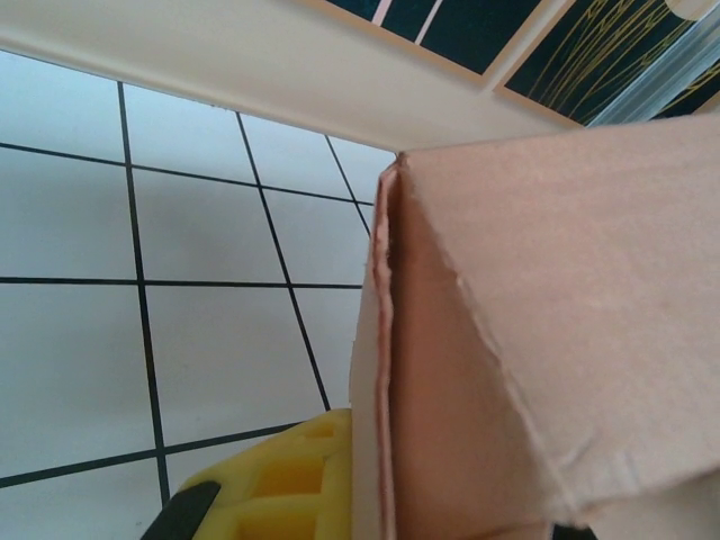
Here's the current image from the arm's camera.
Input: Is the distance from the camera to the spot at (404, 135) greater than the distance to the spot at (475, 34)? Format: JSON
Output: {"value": true}
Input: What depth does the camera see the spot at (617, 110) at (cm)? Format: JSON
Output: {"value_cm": 65.3}
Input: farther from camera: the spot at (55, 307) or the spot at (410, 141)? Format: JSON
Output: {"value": "spot at (410, 141)"}
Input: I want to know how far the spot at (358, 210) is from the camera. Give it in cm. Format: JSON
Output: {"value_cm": 42.6}
